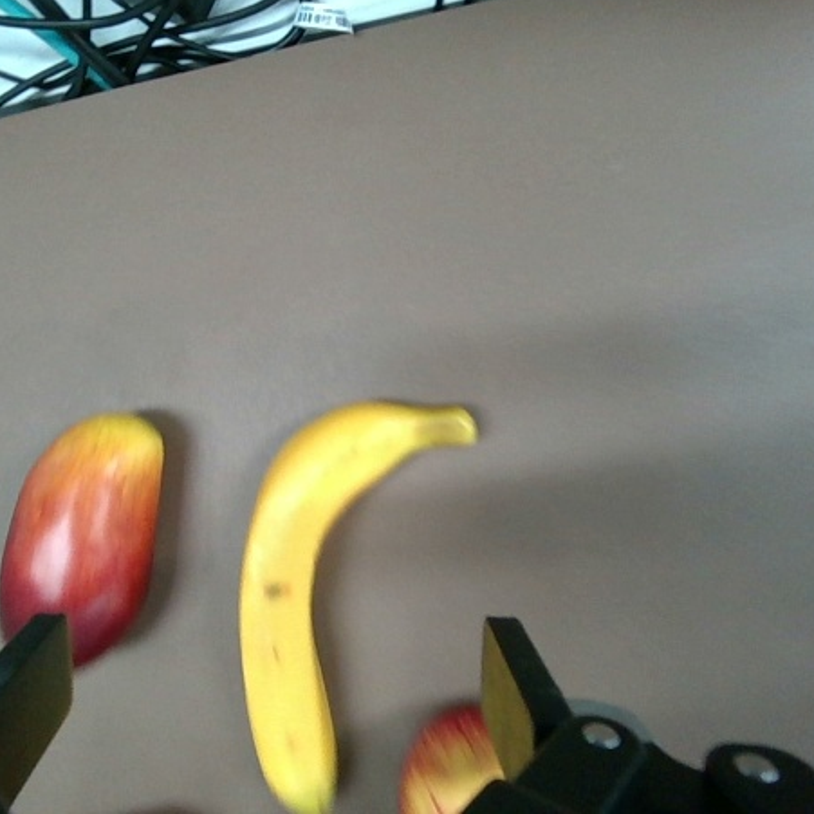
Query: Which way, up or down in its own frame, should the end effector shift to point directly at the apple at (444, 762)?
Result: down
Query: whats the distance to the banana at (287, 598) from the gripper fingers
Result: about 13.1 cm
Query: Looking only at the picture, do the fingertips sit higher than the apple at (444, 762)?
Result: yes
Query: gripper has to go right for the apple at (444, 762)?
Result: yes
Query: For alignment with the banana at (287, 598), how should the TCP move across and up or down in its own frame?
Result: left 0.3 cm / down 3.7 cm
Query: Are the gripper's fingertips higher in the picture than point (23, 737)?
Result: yes
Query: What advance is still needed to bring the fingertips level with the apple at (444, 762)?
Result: about 10.2 cm
